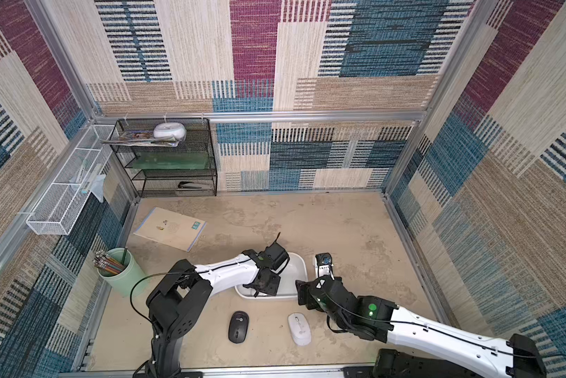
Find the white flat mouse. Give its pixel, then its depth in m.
(299, 328), 0.822 m
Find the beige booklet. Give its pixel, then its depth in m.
(171, 228), 1.102 m
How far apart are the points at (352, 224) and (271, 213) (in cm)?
34.1
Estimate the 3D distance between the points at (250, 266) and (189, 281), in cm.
15.7
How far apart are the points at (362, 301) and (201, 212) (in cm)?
77.2
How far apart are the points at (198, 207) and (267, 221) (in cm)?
31.3
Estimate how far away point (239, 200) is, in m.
1.220
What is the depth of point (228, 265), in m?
0.600
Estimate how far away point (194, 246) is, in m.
1.046
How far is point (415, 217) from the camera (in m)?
1.073
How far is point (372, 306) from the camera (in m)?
0.553
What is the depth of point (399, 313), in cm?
52.7
